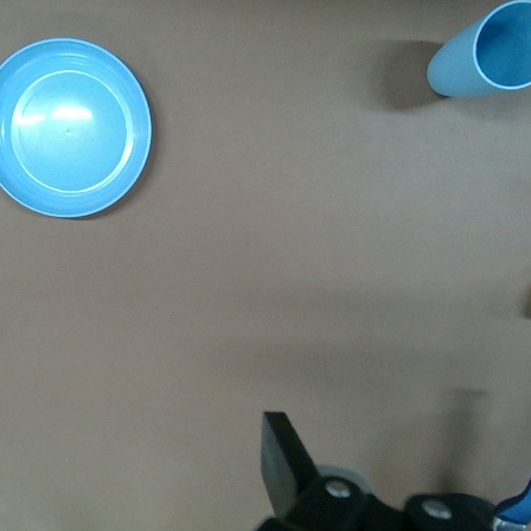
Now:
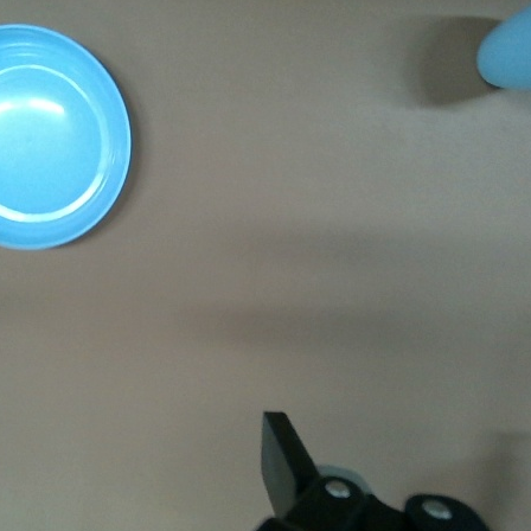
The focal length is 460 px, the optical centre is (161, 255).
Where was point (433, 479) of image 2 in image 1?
[403, 432]
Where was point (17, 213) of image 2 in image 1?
[55, 189]
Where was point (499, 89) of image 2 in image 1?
[446, 97]
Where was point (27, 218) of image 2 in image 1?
[64, 193]
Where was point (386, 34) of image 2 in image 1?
[355, 53]
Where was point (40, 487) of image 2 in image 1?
[61, 433]
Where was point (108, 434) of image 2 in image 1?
[122, 384]
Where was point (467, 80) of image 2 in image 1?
[420, 90]
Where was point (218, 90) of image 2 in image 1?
[221, 94]
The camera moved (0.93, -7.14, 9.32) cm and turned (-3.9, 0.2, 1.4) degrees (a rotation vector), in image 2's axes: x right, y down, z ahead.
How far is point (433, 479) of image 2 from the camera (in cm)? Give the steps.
Same point in image 1: (403, 432)
Lens distortion: small
Without the rotation = (403, 432) rotated by (3.9, -0.2, -1.4) degrees = (399, 391)
Shift in y = 391 − 479 = -88 px
Pixels from centre = 391 − 255 = 136 px
Depth = (focal length × move down − pixels from centre × move ahead) / shift = (460 × (-7.14) − 136 × 9.32) / (-88) = (-3284.4 − 1267.52) / (-88) = -4551.92 / (-88) = 51.7 cm
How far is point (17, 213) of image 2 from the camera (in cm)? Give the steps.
Same point in image 1: (55, 189)
Lens distortion: small
Without the rotation = (55, 189) rotated by (3.9, -0.2, -1.4) degrees = (50, 159)
Shift in y = 159 − 213 = -54 px
Pixels from centre = 159 − 255 = -96 px
Depth = (focal length × move down − pixels from centre × move ahead) / shift = (460 × (-7.14) − (-96) × 9.32) / (-54) = (-3284.4 − (-894.72)) / (-54) = -2389.68 / (-54) = 44.3 cm
